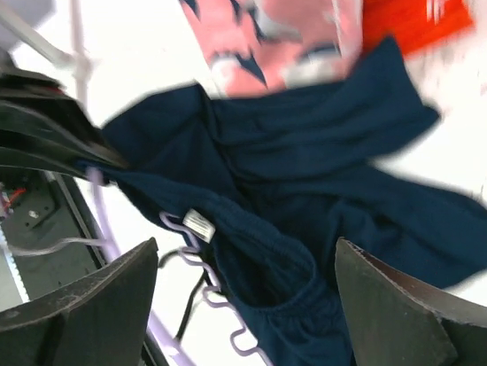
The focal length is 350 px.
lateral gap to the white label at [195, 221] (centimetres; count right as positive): -5.4
